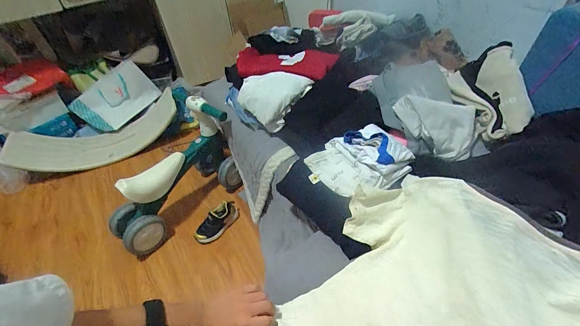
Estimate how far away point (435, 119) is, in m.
0.604
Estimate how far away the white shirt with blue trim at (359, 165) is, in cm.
63.0
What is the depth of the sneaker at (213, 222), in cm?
106.3
